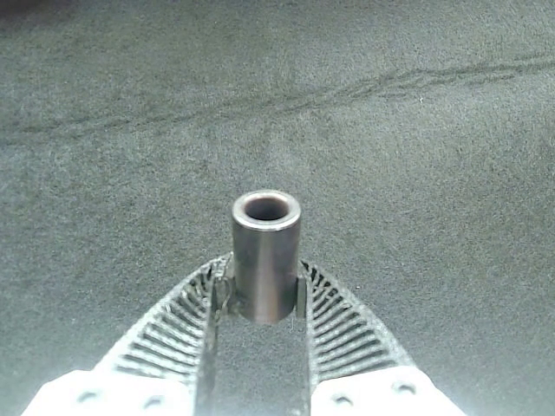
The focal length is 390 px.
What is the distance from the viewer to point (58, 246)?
0.626 ft

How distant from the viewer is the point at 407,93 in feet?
0.822

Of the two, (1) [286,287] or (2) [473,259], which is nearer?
(1) [286,287]

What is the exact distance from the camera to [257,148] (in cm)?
22.4

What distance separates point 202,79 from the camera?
23.7 cm

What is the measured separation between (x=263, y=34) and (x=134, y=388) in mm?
231

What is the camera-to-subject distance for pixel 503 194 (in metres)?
0.229

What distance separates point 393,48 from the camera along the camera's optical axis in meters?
0.264

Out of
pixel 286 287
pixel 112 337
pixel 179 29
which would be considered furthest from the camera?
pixel 179 29

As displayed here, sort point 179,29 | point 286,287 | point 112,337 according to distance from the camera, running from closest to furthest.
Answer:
point 286,287
point 112,337
point 179,29

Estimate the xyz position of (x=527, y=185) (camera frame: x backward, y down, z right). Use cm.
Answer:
(-23.3, -0.9, 15.0)

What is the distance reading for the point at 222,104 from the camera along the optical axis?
9.14 inches

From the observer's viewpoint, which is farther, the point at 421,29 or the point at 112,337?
the point at 421,29

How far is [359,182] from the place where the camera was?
22.2cm

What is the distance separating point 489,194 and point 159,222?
185mm

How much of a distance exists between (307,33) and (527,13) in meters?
0.172

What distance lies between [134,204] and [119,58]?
0.095m

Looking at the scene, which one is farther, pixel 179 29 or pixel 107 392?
pixel 179 29

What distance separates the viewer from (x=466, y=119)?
0.811 ft

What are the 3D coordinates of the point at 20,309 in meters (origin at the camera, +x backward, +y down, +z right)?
(-0.178, 0.049, -0.114)

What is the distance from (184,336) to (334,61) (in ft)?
0.696

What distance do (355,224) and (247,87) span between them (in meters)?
0.104

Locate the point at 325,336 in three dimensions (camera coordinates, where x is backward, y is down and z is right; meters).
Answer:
(-0.092, 0.031, 0.012)
